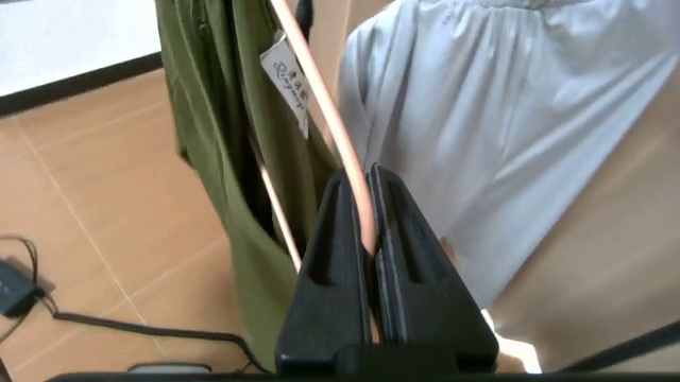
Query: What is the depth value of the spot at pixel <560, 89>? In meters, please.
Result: The z-distance from the camera to the spot at pixel <560, 89> is 0.431 m.
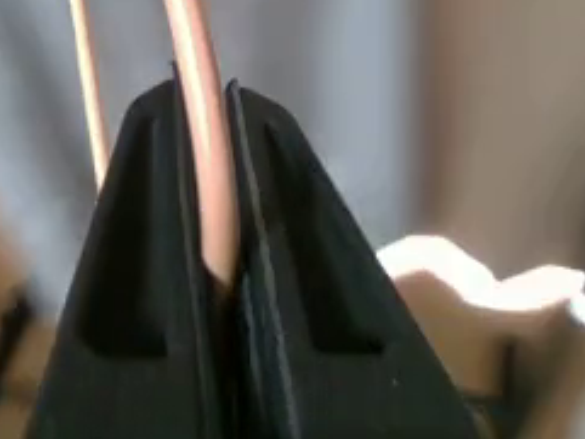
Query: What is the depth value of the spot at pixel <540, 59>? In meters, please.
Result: The z-distance from the camera to the spot at pixel <540, 59> is 0.975 m.
